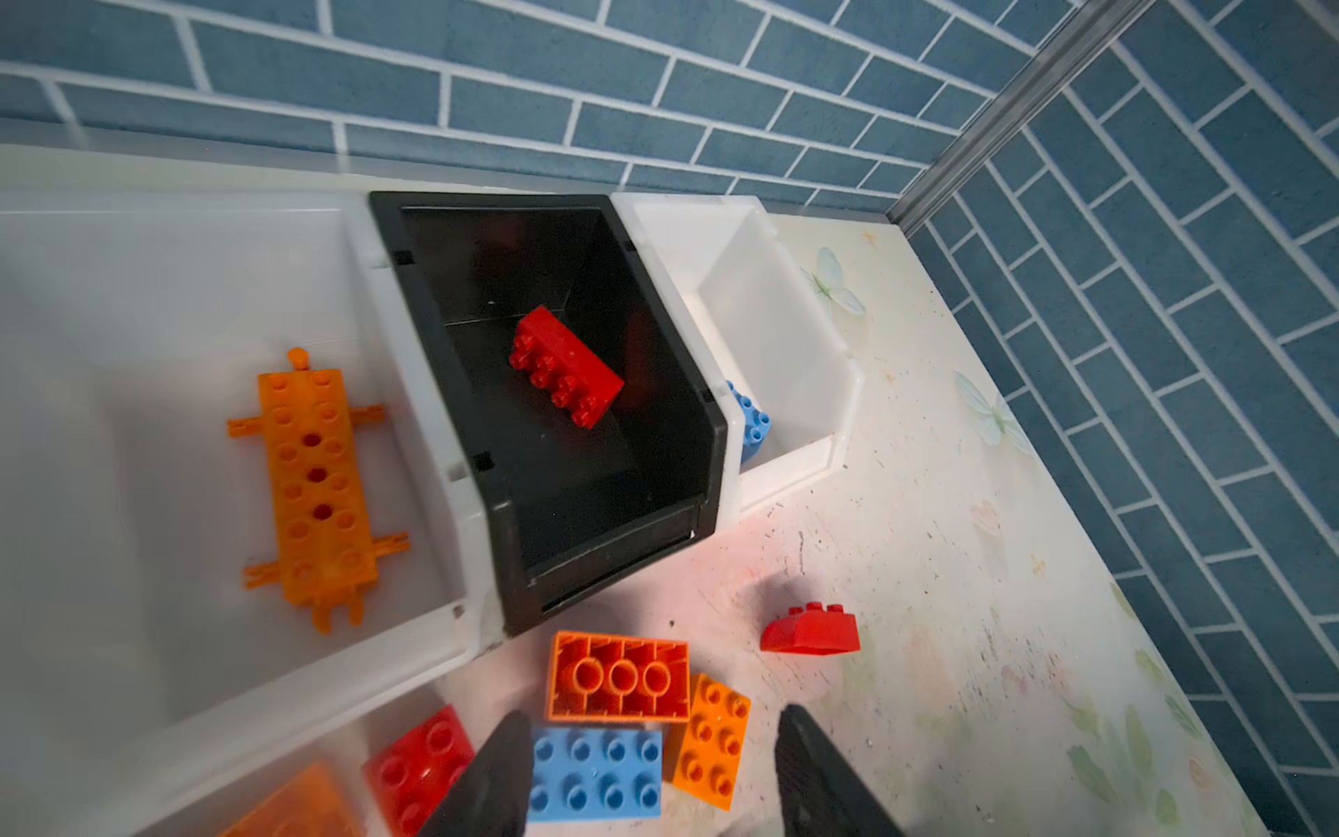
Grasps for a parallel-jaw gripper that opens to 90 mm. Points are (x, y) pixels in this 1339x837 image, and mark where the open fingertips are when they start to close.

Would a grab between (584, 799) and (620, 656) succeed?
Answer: No

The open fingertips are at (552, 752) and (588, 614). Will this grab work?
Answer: Yes

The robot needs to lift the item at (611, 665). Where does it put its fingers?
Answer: [[597, 750], [606, 618]]

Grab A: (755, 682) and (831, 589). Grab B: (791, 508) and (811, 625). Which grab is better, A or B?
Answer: A

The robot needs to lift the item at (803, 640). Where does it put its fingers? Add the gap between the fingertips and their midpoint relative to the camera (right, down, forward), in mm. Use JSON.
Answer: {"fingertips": [[793, 590], [803, 673]], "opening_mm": 44, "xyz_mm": [87, 104, 284]}

